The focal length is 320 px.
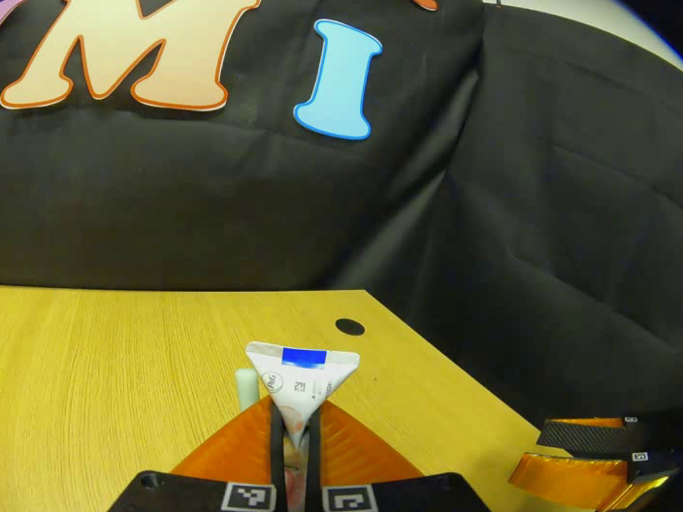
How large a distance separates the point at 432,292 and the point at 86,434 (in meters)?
0.811

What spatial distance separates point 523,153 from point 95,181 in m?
0.876

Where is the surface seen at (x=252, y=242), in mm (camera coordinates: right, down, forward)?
(-163, -29, 555)

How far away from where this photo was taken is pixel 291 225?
0.594 metres

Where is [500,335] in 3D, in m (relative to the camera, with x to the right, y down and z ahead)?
(0.402, 0.214, 0.683)

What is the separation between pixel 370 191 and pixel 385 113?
7.97 inches

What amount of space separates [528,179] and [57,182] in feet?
3.046

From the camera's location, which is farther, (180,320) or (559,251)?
(559,251)

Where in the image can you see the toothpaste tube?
(302, 379)

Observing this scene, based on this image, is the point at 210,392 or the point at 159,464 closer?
the point at 159,464

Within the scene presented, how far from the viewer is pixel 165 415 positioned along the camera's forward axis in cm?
25.6

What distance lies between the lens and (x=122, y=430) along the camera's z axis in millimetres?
214

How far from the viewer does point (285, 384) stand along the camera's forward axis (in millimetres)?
124

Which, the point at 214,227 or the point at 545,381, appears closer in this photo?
the point at 214,227

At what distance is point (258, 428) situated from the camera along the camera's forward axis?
0.333ft

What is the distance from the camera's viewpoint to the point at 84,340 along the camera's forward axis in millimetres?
294

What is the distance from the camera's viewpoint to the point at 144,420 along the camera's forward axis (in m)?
0.240

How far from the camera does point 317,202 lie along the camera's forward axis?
604 mm

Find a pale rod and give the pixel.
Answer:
(246, 389)
